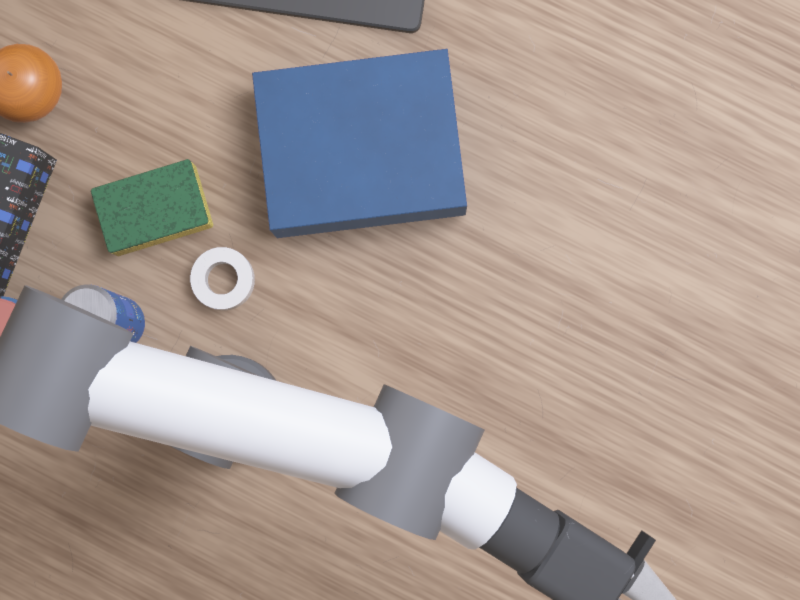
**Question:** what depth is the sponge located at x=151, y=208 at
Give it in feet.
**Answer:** The sponge located at x=151, y=208 sits about 4.5 ft away.

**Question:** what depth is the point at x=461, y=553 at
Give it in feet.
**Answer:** The point at x=461, y=553 sits about 4.5 ft away.

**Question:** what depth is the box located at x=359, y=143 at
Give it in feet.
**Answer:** The box located at x=359, y=143 sits about 4.4 ft away.

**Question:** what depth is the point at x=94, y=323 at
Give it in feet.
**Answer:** The point at x=94, y=323 sits about 2.9 ft away.

